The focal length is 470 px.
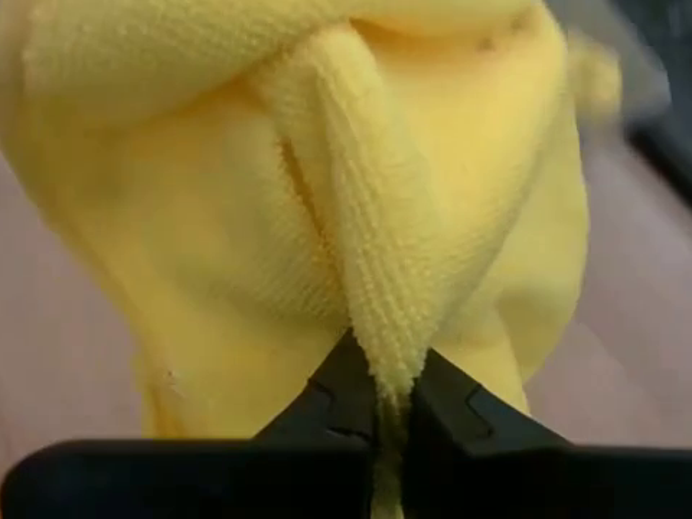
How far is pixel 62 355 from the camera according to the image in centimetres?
24.7

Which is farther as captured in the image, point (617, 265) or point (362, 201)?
point (617, 265)

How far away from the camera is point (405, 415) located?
84 mm

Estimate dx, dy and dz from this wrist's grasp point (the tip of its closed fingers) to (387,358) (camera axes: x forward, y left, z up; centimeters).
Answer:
(-2.8, 0.2, 0.2)

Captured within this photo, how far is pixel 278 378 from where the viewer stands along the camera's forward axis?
4.37 inches

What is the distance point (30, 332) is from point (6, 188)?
9.7 centimetres

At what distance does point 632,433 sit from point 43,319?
35.2cm

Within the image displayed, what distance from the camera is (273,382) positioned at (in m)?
0.111

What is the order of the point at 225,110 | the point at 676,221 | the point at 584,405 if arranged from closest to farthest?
the point at 225,110
the point at 584,405
the point at 676,221

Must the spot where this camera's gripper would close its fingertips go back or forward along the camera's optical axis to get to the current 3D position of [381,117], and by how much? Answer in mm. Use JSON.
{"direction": "back", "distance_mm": 19}

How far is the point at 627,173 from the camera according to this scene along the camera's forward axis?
389mm

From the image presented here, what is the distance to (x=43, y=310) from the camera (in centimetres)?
25.6

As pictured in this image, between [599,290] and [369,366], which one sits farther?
[599,290]

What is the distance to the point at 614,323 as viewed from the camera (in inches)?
12.66

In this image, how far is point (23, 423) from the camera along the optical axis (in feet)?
0.753

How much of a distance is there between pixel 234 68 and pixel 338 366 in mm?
64

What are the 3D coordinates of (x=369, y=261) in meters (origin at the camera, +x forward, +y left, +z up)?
(0.085, -0.004, 0.000)

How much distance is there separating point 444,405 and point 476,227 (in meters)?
0.042

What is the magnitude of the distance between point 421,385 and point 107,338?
0.760 feet

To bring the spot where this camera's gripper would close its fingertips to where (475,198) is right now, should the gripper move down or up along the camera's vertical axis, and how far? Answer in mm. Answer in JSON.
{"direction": "up", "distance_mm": 32}

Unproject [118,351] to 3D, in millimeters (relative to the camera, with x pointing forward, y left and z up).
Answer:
(253, 124, -50)

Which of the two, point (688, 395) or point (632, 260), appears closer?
point (688, 395)

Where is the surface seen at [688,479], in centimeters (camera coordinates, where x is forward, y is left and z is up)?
(3.6, -2.6, -1.7)

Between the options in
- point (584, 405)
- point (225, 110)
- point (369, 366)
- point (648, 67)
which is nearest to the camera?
point (369, 366)

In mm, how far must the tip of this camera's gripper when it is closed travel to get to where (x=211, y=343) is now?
43

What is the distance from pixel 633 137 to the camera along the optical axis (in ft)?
1.325

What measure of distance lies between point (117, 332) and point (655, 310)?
355mm
